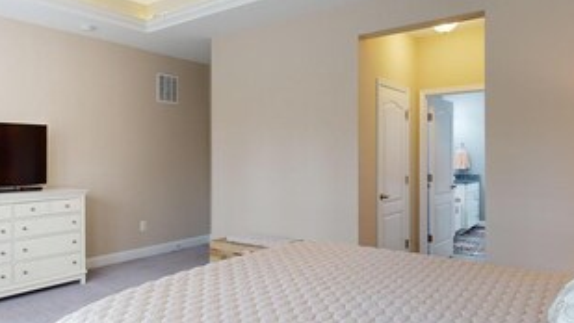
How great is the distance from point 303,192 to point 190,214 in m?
2.32

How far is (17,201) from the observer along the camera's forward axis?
3.68m

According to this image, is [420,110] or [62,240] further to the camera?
[420,110]

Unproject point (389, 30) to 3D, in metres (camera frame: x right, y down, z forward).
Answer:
(0.80, -1.11, 4.16)

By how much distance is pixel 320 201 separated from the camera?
452cm

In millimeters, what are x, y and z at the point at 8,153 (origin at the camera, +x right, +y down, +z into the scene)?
(-2622, -77, 3909)

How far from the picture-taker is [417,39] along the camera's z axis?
5629mm

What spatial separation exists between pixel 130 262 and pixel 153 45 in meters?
2.62

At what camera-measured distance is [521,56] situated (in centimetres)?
363

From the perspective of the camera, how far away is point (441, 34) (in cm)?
545

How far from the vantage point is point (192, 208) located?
635 cm

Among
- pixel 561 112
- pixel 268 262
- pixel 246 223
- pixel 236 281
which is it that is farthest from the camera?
pixel 246 223

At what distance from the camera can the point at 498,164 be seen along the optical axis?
3.72 m

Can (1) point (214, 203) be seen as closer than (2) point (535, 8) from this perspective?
No

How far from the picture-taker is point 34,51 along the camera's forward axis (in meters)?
4.25

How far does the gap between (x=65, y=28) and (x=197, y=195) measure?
2.93 meters

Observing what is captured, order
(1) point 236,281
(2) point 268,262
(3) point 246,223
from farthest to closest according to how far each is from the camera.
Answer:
1. (3) point 246,223
2. (2) point 268,262
3. (1) point 236,281

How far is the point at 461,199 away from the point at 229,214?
413 centimetres

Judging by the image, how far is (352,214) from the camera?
435 centimetres

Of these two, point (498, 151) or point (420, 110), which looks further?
point (420, 110)

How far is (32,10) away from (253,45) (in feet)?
7.22

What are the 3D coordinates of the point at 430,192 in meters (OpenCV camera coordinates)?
(1.56, 0.35, 5.80)

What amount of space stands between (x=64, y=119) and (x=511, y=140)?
4.05 metres
